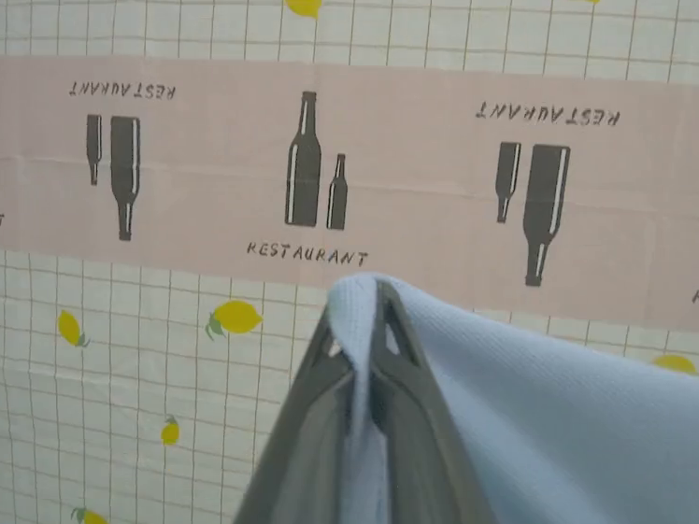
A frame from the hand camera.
In this picture, how far from the camera is the patterned panel located at x=405, y=161? Measure in millimeters.
618 mm
What's the distance to pixel x=73, y=246 from the camera position? Measure in millimeters.
704 mm
how far between the patterned panel located at x=405, y=161 and pixel x=589, y=325
Measure in millimeters.
330 mm
Could you work out the distance between pixel x=167, y=287 and pixel x=503, y=180? Measure in millimeters.
507 mm
What depth would a depth sensor at the camera report for pixel x=647, y=338? Measure in millimeters.
593 mm
